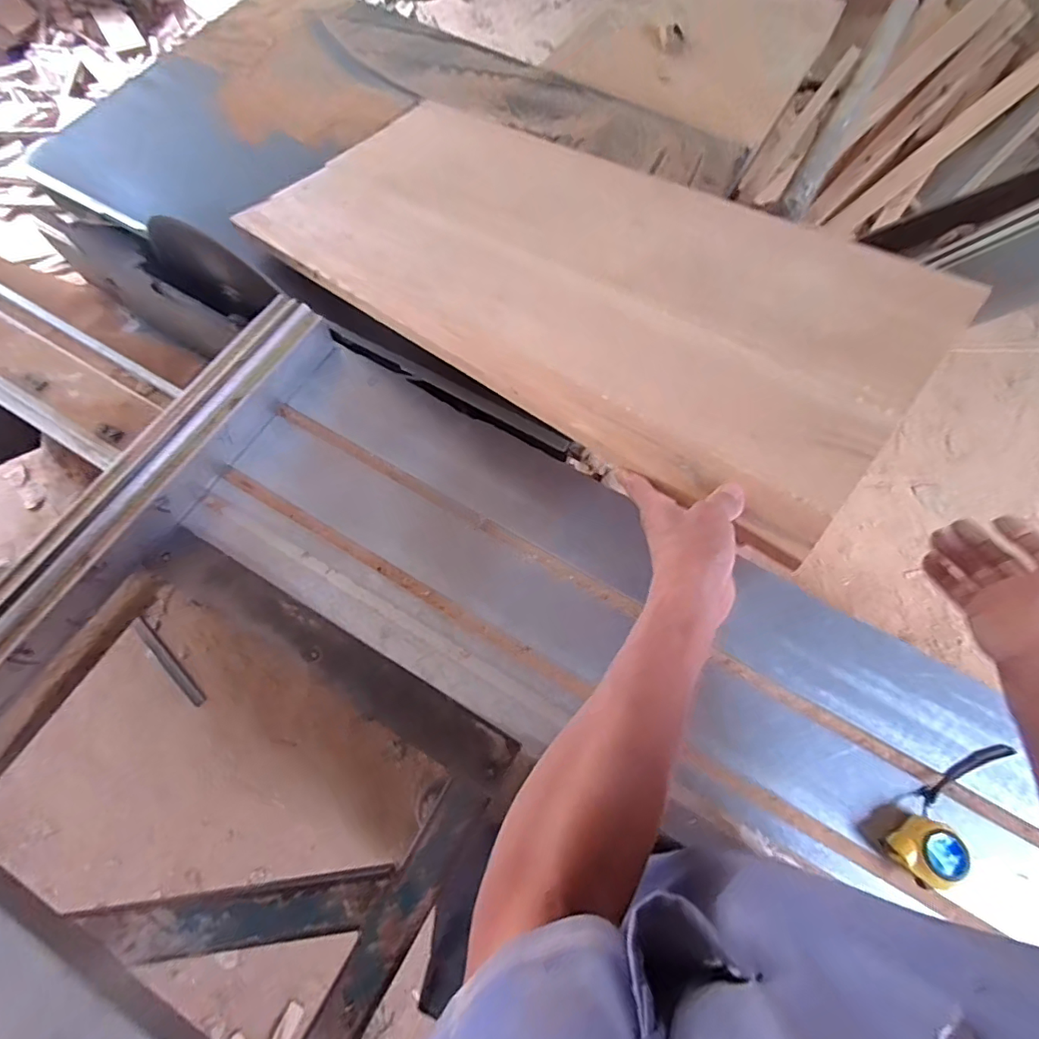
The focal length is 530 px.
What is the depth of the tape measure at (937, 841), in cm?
52.1
